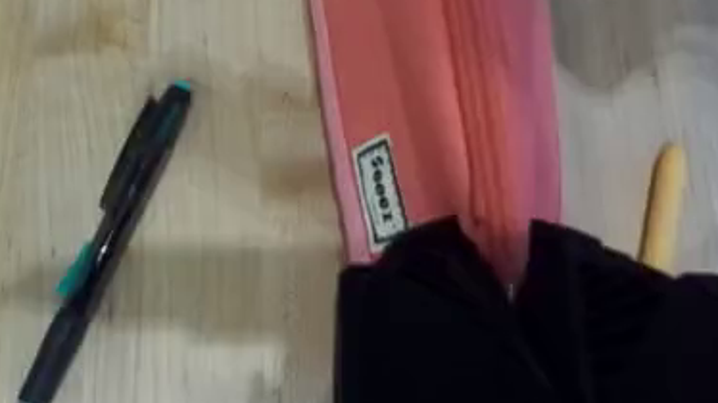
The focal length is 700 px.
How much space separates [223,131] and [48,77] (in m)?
0.07

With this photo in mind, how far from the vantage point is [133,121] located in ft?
0.89

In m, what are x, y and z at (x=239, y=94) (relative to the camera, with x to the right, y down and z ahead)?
(-0.049, -0.043, 0.279)

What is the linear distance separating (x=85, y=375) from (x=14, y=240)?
0.06 m

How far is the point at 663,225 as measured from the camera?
0.28 metres

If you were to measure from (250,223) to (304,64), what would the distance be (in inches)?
2.72

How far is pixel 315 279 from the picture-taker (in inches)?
10.56

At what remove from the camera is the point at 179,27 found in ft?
0.92

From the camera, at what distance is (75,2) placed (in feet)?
0.91

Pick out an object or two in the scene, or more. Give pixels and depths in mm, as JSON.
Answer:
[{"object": "black pen", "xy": [98, 263], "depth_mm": 256}]

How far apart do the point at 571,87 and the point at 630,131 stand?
1.19 inches

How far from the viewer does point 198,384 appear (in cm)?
25.6

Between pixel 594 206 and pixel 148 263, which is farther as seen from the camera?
pixel 594 206

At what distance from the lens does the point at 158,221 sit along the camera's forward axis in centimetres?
26.6

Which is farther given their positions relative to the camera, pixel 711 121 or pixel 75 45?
pixel 711 121

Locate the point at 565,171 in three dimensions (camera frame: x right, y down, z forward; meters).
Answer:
(0.083, -0.012, 0.288)

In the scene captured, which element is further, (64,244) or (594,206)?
(594,206)

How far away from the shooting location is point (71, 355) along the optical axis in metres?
0.25
